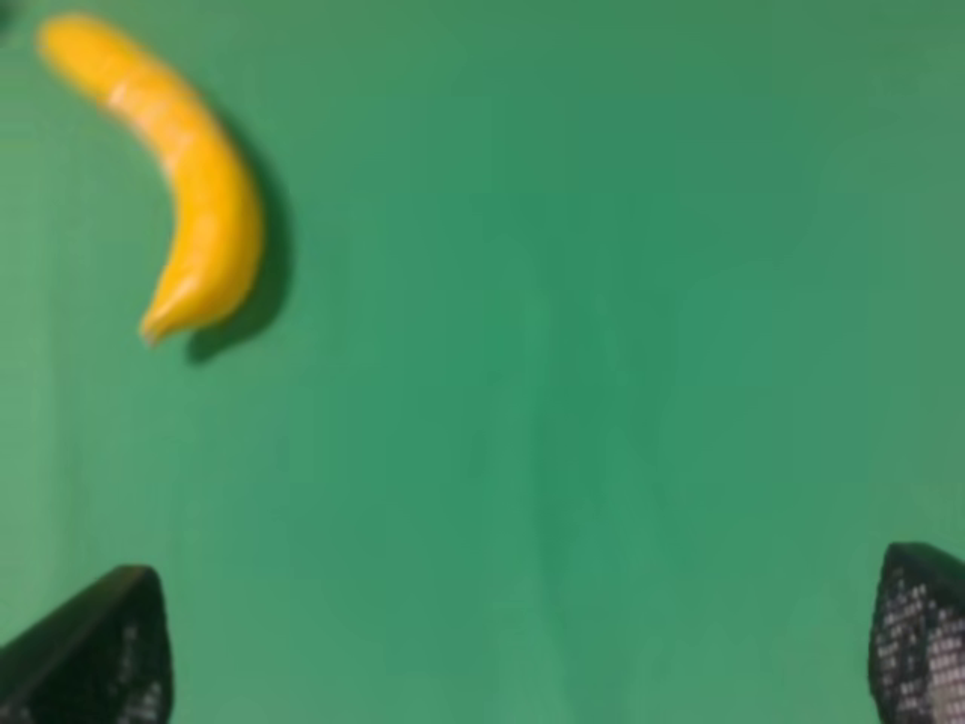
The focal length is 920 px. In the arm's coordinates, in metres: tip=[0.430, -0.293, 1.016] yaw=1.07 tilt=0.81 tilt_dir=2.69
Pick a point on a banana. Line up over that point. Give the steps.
Banana: pixel (208, 272)
Spot straight below the gripper: (499, 710)
Offset right in the picture ≈ -0.123 m
Offset up in the picture ≈ 0.174 m
Picture right, in the arm's axes = (cos(yaw), sin(yaw)) = (cos(1.07), sin(1.07)) = (0.480, 0.877)
Picture up, in the arm's axes = (-sin(yaw), cos(yaw)) = (-0.877, 0.480)
Move = offset right · picture right + offset up · picture up = -0.123 · (0.480, 0.877) + 0.174 · (-0.877, 0.480) = (-0.212, -0.024) m
Goal = tip + move = (0.430, -0.293) + (-0.212, -0.024) = (0.218, -0.317) m
Distance to move = √((-0.212)² + (-0.024)²) = 0.213 m
Lined up before moving (within 0.02 m)? 0.213 ≥ 0.02, so no
